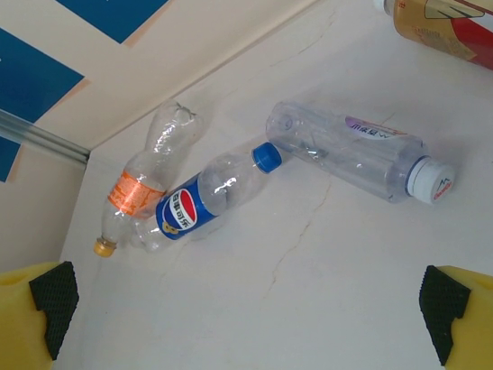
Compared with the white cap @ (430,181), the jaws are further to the left in the image.
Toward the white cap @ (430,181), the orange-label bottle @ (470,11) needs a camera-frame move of 3.5cm left, 12.4cm down and 1.0cm back.
